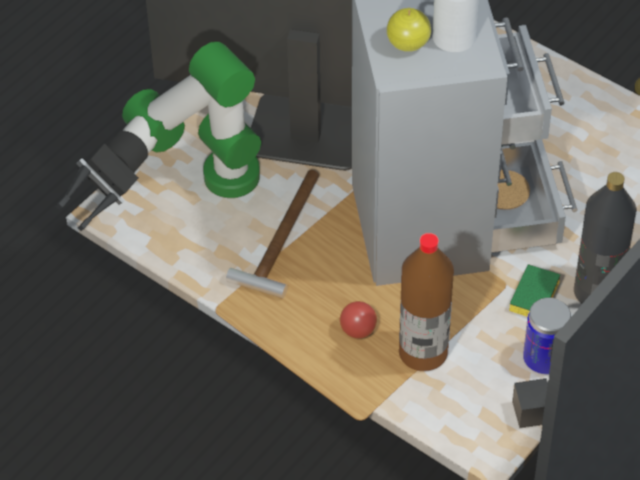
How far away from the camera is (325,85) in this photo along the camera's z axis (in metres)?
3.692

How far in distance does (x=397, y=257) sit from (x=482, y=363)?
0.798 ft

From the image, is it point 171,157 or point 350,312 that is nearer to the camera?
point 350,312

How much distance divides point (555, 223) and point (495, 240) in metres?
0.112

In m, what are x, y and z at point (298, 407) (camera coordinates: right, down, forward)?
(-0.048, 0.374, 4.397)

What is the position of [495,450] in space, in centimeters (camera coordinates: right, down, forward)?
(29.9, 35.8, 334.7)

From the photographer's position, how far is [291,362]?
136.38 inches

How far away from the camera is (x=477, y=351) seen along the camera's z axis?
347.8 centimetres

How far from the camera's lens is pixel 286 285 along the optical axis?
3546 millimetres

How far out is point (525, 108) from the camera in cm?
341.2

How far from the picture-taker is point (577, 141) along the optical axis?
149.16 inches

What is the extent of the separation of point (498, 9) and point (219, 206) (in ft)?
5.639

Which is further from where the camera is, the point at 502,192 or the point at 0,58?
the point at 0,58

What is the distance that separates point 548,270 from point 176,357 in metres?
1.208

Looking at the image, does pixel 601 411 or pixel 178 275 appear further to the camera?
pixel 178 275

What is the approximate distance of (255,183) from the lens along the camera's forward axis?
145.98 inches

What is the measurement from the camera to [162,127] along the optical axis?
3620 mm
